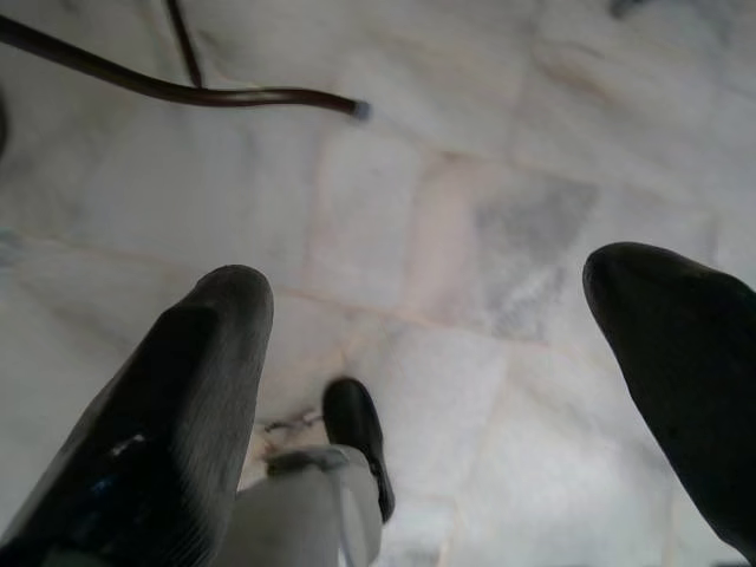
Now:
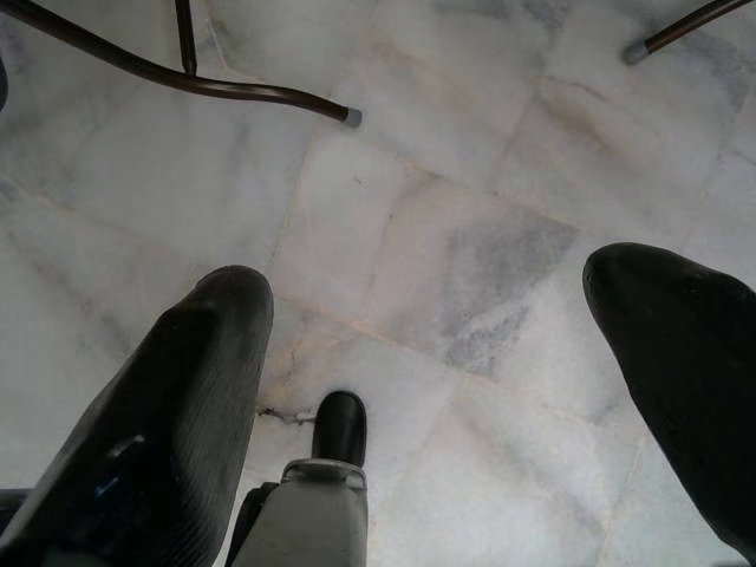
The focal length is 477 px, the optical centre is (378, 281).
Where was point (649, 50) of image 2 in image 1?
[634, 1]
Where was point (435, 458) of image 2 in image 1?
[502, 431]
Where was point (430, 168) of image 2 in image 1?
[445, 148]
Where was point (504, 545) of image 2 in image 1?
[583, 501]
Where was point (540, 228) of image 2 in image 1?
[562, 190]
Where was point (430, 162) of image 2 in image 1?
[444, 142]
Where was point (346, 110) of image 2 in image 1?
[352, 103]
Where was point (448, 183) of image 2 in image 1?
[465, 160]
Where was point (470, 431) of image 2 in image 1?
[531, 398]
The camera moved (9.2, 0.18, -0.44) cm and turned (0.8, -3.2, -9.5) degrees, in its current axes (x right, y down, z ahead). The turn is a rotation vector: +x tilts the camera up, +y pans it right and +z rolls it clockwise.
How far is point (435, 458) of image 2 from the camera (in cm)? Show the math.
In image 1: (502, 431)
Lens distortion: small
Corrected for the turn = (502, 431) rotated by (-0.8, 3.2, 9.5) degrees = (504, 462)
Parallax in x = 504 − 435 = 69 px
Pixels from centre = 504 − 378 = 126 px
Depth = (focal length × move right − pixels from centre × move ahead) ÷ parallax = (477 × 9.2 − 126 × (-0.44)) ÷ 69 = (4388.4 − (-55.44)) ÷ 69 = 4443.84 ÷ 69 = 64.4 cm
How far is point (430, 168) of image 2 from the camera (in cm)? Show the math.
In image 1: (445, 148)
Lens distortion: small
Corrected for the turn = (445, 148) rotated by (-0.8, 3.2, 9.5) degrees = (493, 169)
Parallax in x = 493 − 430 = 63 px
Pixels from centre = 493 − 378 = 115 px
Depth = (focal length × move right − pixels from centre × move ahead) ÷ parallax = (477 × 9.2 − 115 × (-0.44)) ÷ 63 = (4388.4 − (-50.6)) ÷ 63 = 4439 ÷ 63 = 70.5 cm
